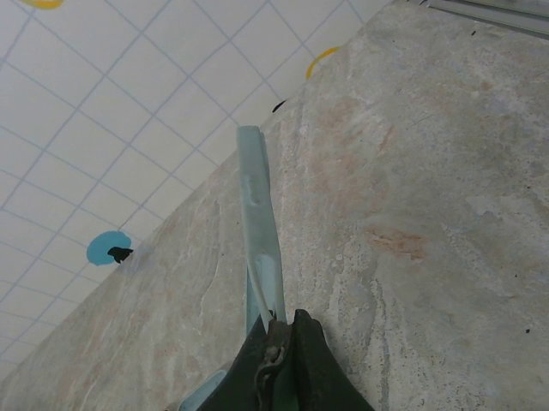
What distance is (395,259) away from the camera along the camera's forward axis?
24.6cm

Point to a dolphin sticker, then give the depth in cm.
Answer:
[108,248], 58.5 cm

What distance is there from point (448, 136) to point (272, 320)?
0.246 m

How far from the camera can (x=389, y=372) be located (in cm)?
21.0

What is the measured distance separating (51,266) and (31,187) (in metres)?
0.165

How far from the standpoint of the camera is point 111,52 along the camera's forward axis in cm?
41.0

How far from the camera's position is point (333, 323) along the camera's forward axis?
254 mm

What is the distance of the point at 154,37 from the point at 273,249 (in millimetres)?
410

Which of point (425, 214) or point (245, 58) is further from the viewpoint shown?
point (245, 58)

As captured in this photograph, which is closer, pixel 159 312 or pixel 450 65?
pixel 450 65

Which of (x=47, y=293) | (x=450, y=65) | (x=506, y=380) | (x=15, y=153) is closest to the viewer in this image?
(x=506, y=380)

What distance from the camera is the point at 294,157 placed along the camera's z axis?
39.5 cm

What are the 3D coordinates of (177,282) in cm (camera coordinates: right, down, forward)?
(-13.0, 9.8, 43.2)

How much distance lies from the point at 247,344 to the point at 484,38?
341 mm

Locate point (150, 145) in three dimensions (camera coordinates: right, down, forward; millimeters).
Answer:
(-187, -89, 493)

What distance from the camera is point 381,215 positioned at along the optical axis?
0.274m

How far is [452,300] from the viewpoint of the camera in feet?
0.680

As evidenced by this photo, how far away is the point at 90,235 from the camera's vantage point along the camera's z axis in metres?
0.560

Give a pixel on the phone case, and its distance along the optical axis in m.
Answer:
(259, 232), 0.105 m
